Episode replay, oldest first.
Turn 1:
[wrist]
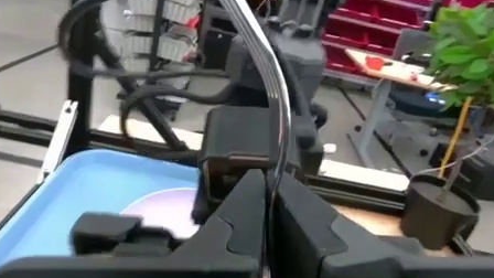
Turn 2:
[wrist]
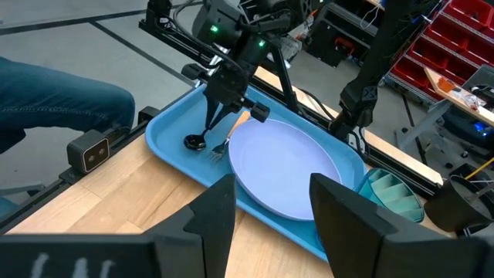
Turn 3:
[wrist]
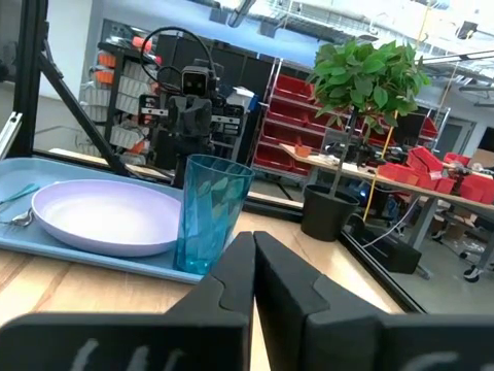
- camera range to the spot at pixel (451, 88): 5.09 metres
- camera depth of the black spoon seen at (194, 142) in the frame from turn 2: 0.47 metres
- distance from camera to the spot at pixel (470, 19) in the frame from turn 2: 3.12 metres
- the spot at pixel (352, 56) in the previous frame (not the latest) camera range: 3.54 metres
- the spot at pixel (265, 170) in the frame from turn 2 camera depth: 0.49 metres
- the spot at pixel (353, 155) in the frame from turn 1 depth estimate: 2.92 metres
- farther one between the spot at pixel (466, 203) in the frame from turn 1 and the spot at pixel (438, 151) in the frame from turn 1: The spot at pixel (438, 151) in the frame from turn 1
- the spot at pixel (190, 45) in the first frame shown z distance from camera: 2.84 metres
